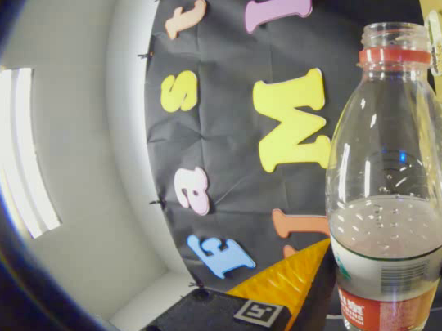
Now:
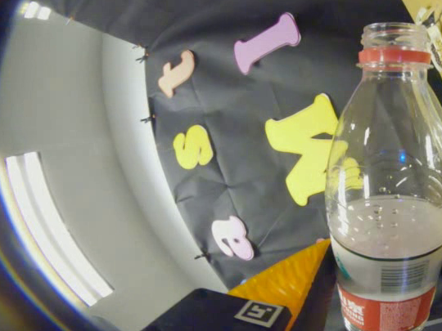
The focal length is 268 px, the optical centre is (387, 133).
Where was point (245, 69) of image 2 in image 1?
[250, 28]
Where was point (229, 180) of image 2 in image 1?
[205, 131]
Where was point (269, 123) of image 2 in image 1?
[259, 85]
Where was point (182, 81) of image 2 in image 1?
[188, 26]
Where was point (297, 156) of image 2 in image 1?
[276, 122]
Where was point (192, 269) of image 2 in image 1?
[144, 214]
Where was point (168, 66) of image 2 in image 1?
[179, 10]
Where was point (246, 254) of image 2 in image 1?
[201, 209]
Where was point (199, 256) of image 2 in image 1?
[154, 201]
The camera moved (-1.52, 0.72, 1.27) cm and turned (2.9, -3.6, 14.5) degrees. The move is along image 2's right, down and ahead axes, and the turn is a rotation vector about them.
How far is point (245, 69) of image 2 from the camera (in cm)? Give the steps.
Same point in image 1: (250, 28)
Lens distortion: too large to triangulate
Depth by eye ≈ 88.6 cm
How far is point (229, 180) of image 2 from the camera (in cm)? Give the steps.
Same point in image 1: (205, 131)
Lens distortion: too large to triangulate
Depth by eye ≈ 93.1 cm
